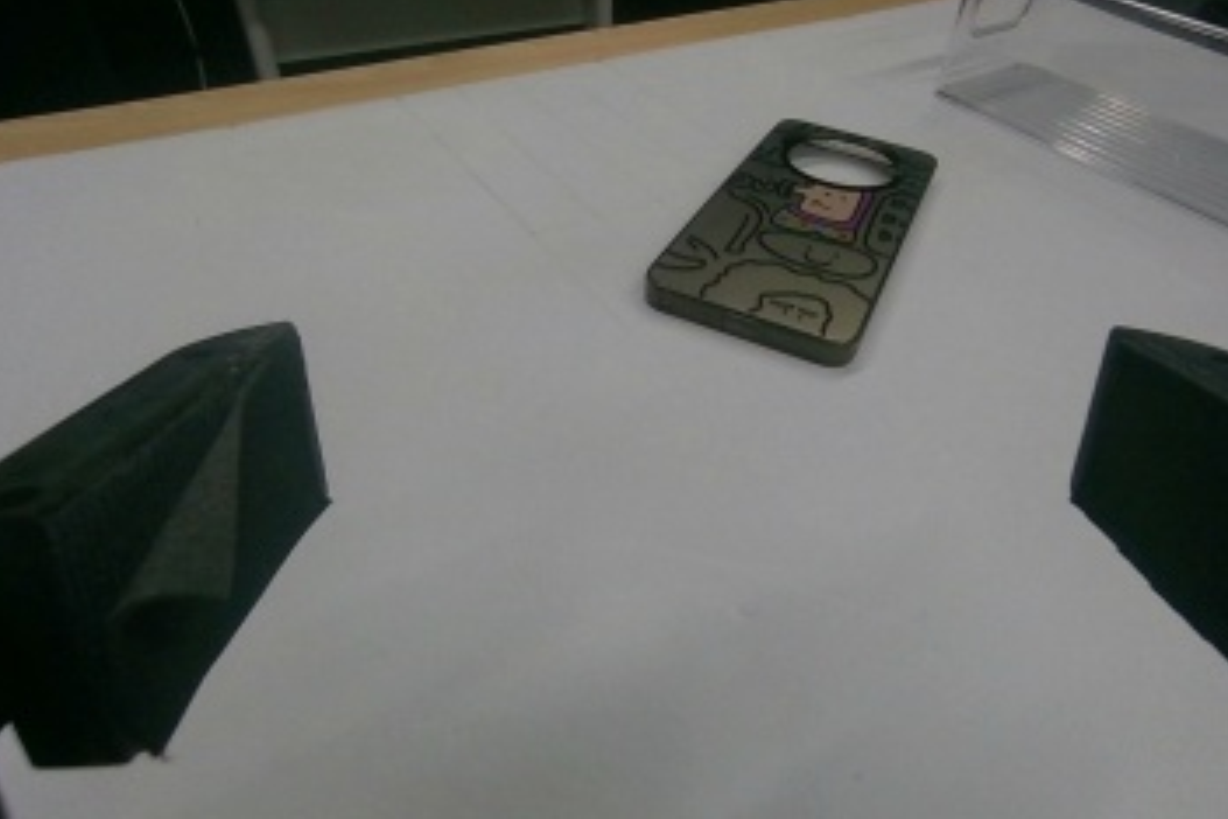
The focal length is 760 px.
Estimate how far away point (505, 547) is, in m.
0.19
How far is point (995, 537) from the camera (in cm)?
20.7
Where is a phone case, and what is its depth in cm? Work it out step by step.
Pixel: (771, 267)
Endpoints: (710, 197), (887, 271)
Size in pixels = √((887 - 710)² + (271 - 197)²) = 192 px
Actual size ≈ 7.7 cm
Depth = focal length × actual size / size in pixels = 760 × 7.7 / 192 = 30.5 cm
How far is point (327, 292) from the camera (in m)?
0.27
